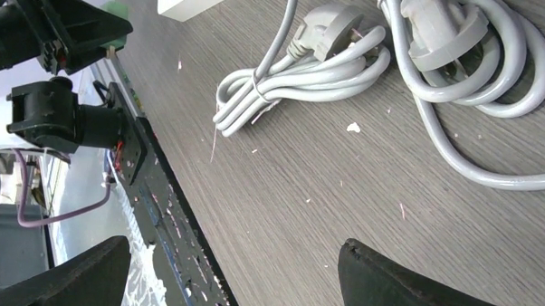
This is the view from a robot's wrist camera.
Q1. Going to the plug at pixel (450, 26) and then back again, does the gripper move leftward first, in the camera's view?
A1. no

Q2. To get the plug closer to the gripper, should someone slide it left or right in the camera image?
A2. left

